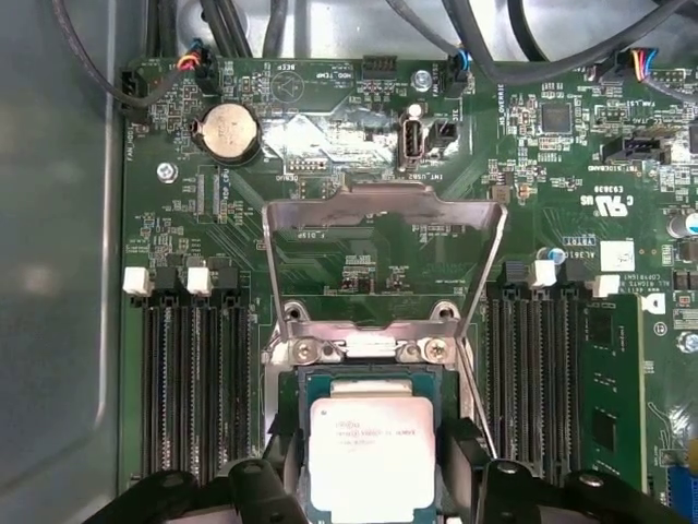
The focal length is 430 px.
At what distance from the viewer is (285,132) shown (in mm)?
161

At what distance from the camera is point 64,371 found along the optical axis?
12.9 centimetres

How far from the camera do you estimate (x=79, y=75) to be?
0.444 ft

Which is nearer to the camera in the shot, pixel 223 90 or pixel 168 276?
pixel 168 276

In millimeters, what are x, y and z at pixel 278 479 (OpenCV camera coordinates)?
(-16, 49, 98)

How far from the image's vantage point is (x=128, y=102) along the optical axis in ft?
0.47

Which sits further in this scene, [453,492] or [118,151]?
[118,151]

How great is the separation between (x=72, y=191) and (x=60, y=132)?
18 millimetres

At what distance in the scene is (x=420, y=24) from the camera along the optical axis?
0.12 metres

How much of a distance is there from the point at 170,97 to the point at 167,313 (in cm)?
8.0

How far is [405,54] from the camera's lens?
17.6 cm

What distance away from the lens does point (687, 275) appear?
0.16 metres

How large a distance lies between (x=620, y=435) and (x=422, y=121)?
0.13 m

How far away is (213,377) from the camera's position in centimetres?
15.4

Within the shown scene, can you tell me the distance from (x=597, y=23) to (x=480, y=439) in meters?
0.18

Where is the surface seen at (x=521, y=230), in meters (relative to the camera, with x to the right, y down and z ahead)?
(0.065, -0.014, 0.162)

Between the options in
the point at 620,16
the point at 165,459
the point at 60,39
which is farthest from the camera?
the point at 620,16
